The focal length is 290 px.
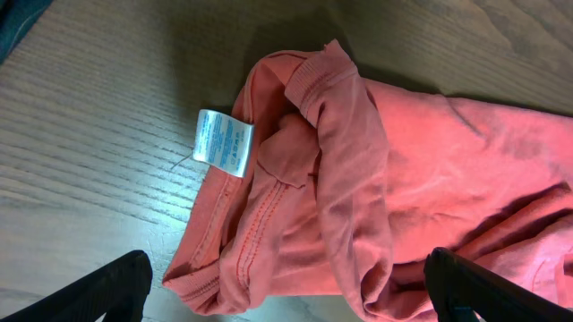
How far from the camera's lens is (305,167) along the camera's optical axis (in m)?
0.15

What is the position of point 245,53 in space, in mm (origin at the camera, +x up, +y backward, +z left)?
(63, -168, 25)

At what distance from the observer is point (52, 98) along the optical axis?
0.508 feet

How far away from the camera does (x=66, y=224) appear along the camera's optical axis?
6.88 inches

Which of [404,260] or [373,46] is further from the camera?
[404,260]

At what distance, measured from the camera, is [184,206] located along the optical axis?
7.32 inches

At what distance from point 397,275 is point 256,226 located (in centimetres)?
13.1

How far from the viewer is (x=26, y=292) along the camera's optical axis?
181mm

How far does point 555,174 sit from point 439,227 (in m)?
0.10

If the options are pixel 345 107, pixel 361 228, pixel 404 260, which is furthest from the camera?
pixel 404 260

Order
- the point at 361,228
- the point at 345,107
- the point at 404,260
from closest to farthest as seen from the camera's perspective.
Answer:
the point at 345,107 → the point at 361,228 → the point at 404,260

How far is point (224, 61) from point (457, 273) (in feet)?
0.49

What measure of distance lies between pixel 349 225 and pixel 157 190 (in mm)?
119

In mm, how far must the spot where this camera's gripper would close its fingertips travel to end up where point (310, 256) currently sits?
104

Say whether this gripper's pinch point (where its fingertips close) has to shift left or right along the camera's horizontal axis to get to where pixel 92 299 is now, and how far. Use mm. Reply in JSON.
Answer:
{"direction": "left", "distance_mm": 44}

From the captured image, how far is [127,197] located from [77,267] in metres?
0.06

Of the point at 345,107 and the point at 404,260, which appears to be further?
the point at 404,260

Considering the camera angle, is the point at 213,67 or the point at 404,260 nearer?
the point at 213,67

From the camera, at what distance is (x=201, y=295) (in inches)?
6.98

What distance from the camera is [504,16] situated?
0.19 metres

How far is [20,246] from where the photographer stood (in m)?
0.17

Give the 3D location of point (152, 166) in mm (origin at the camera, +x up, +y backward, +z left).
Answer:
(-3, -175, 82)

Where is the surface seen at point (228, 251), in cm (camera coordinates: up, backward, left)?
(-5.0, -16.1, 3.3)

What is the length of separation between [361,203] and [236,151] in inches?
3.13

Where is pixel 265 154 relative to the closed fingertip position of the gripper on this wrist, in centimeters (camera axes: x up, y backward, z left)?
(3.7, -5.7, 1.1)

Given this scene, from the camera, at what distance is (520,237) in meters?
0.23

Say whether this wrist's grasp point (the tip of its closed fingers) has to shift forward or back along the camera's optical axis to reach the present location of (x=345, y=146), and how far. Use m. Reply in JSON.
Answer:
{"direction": "forward", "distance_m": 0.057}
